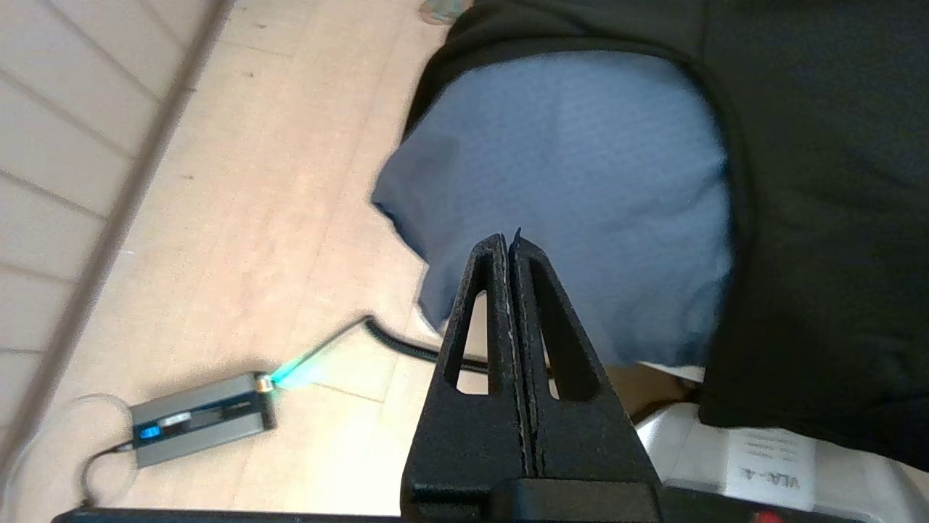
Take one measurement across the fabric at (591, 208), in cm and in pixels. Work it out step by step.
Real size ≈ 30.3 cm
Opposite edges: (379, 208), (728, 208)
Size in pixels = 728 - 379 = 349 px
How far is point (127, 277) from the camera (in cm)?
93.5
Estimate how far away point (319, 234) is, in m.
0.943
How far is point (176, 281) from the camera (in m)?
0.928
